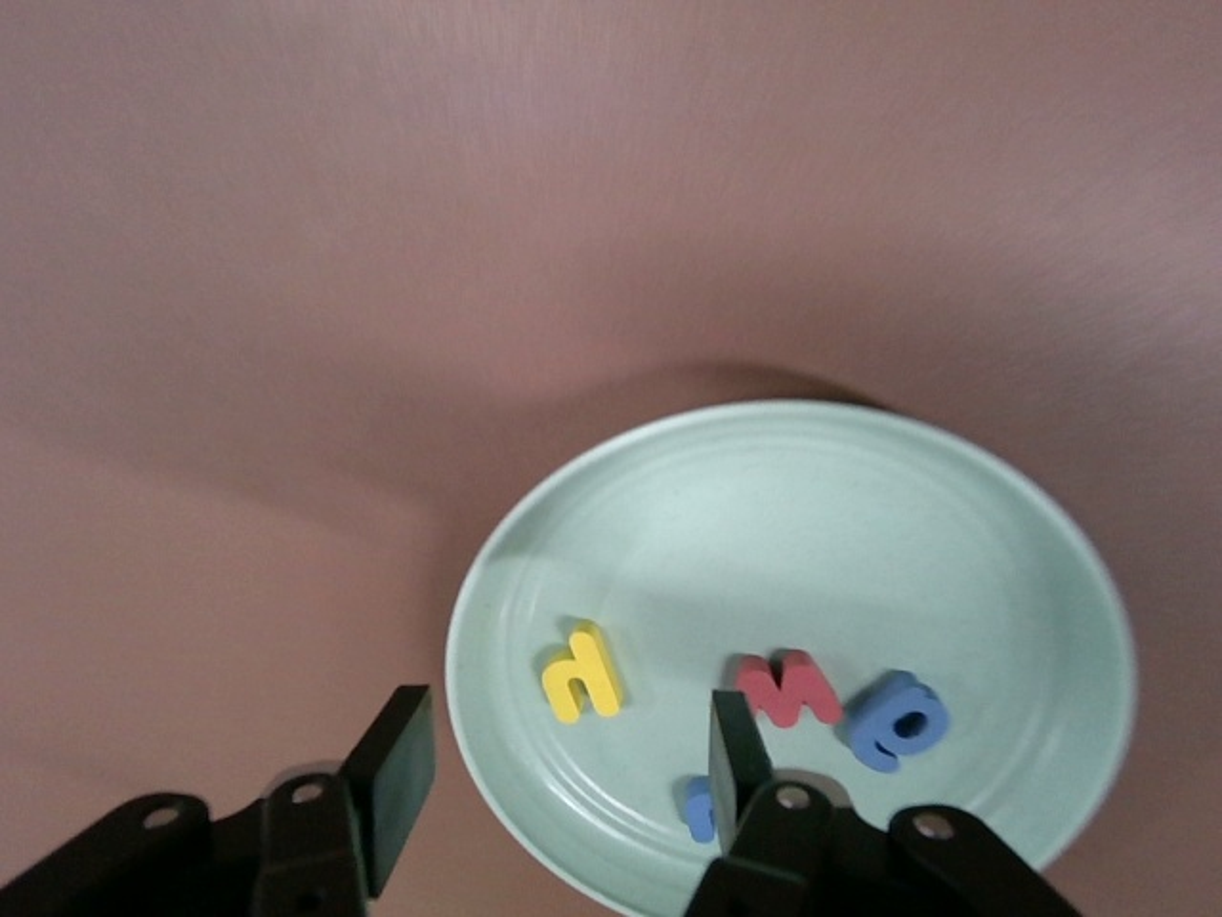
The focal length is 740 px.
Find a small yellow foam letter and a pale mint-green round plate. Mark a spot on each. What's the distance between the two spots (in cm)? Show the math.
Small yellow foam letter: pixel (587, 667), depth ≈ 24.2 cm
Pale mint-green round plate: pixel (854, 535), depth ≈ 22.2 cm
Offset in the image plane ≈ 9.3 cm
Depth offset = 24.2 - 22.2 = 2.0 cm
Straight-line distance = √(offset in the image plane² + depth offset²) = √(9.3² + 2.0²) = 9.5 cm
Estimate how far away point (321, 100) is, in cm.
20.0
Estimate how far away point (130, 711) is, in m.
0.293
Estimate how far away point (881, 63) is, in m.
0.181
